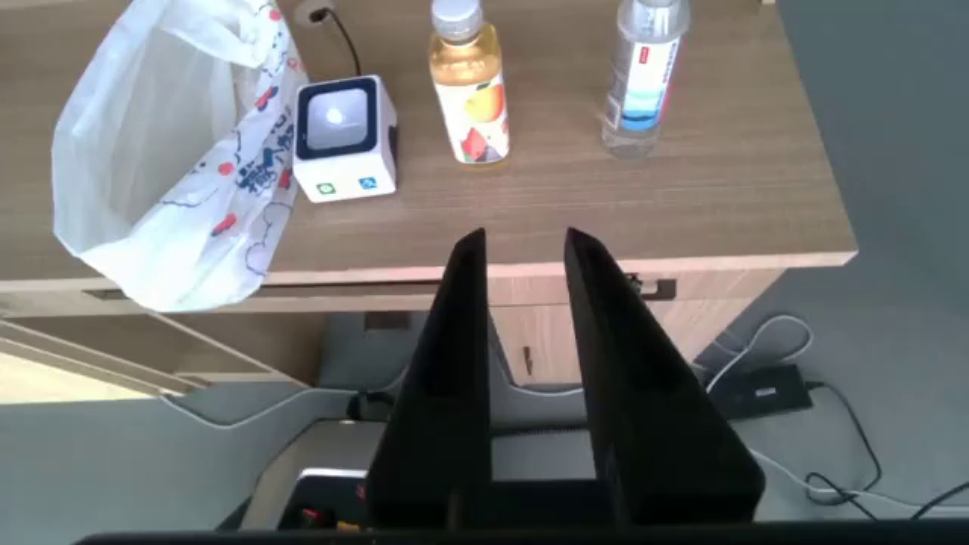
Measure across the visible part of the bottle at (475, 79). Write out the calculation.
True size ~ 5.7 cm
Opposite edges: (435, 84), (501, 77)
Apparent size = sqrt((501 - 435)**2 + (84 - 77)**2) = 66 px
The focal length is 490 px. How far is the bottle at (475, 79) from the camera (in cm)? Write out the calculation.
Distance from the camera = focal length * true size / apparent size = 490 * 5.7 / 66 = 42.3 cm
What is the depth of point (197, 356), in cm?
112.8
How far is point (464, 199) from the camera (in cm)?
50.5
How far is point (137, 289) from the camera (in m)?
0.46
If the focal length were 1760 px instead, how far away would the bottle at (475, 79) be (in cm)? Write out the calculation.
Distance from the camera = focal length * true size / apparent size = 1760 * 5.7 / 66 = 152.0 cm
